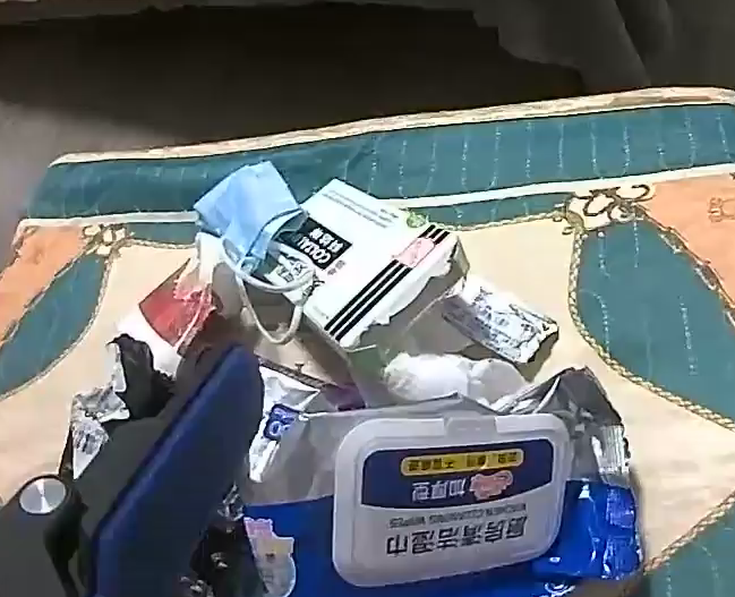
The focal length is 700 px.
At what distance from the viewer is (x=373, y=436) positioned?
0.232m

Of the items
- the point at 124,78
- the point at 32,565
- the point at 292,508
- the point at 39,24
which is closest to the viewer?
the point at 32,565

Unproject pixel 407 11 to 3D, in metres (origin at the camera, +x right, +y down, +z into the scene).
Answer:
(0.044, -0.378, 0.873)

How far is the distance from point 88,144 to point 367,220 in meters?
0.721

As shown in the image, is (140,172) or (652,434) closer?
(652,434)

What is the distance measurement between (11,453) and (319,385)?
0.711ft

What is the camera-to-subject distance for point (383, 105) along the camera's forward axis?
789mm

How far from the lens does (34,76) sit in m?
1.088

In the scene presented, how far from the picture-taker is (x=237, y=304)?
35.5 cm

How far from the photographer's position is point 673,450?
0.911ft

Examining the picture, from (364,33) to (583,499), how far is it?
0.754 m

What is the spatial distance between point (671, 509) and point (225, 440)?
223mm

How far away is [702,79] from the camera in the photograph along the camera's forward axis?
2.246 ft

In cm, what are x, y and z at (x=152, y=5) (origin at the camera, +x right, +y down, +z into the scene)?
(-29.5, -35.5, 81.5)

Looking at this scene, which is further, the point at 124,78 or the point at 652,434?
the point at 124,78

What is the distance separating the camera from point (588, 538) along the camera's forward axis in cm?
25.6

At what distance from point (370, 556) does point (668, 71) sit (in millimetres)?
679

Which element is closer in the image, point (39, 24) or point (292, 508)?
point (292, 508)

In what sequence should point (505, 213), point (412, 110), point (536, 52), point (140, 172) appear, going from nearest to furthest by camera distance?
point (505, 213) < point (140, 172) < point (536, 52) < point (412, 110)

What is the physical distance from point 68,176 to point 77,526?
1.555ft

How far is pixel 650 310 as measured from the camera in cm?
31.6

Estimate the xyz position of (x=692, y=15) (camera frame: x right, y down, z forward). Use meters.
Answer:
(0.399, -0.350, 0.746)

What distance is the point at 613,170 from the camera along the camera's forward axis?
0.364 meters
